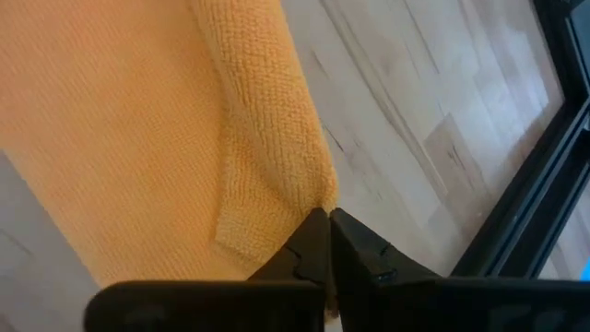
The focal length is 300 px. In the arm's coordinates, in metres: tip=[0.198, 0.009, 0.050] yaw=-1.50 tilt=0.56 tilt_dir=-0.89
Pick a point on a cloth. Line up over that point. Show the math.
Cloth: pixel (164, 147)
Spot straight below the gripper: (294, 206)
Offset right in the picture ≈ -0.050 m
Offset up in the picture ≈ 0.026 m
Picture right, in the arm's axes = (cos(yaw), sin(yaw)) = (cos(-1.50), sin(-1.50)) = (0.071, -0.997)
Picture up, in the arm's axes = (-sin(yaw), cos(yaw)) = (0.997, 0.071)
Move = offset right * picture right + offset up * picture up = -0.050 * (0.071, -0.997) + 0.026 * (0.997, 0.071) = (0.022, 0.052) m
New position = tip + move = (0.198, 0.009) + (0.022, 0.052) = (0.220, 0.061) m
Length of the move = sqrt(0.022^2 + 0.052^2) = 0.056 m
Already lined up (within 0.02 m)? 0.056 >= 0.02, so no
